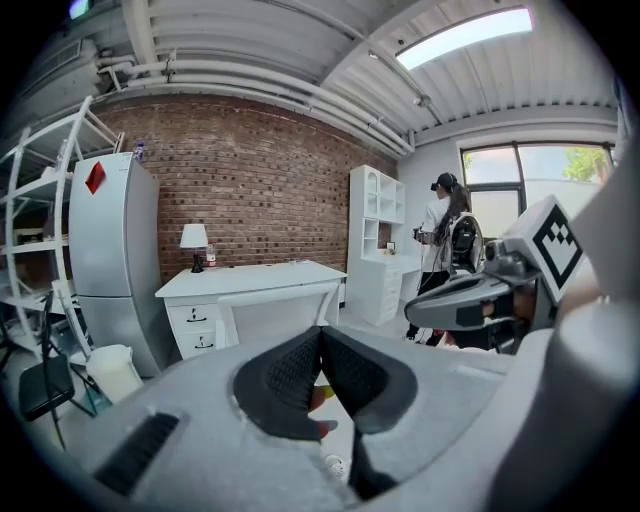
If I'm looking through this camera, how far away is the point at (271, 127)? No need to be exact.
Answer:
The camera is 1.3 m from the point at (271, 127).
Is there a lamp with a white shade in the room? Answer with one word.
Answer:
Yes
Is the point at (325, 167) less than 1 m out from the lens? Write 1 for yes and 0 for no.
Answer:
0
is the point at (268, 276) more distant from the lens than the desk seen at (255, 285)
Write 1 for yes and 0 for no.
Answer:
1
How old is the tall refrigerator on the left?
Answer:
The photo doesn't show how old the refrigerator is.
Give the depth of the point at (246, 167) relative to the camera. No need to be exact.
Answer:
The point at (246, 167) sits about 1.3 m away.
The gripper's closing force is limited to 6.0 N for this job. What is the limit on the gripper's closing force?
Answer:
The closing force is limited to 6.0 N.
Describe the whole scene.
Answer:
This is a wide-angle view of a room with a brick wall, a silver refrigerator, white furniture and exposed pipes along the ceiling. A person with long dark hair stands near the windows on the right. Gripper jaws with dark pads fill the bottom of the view.
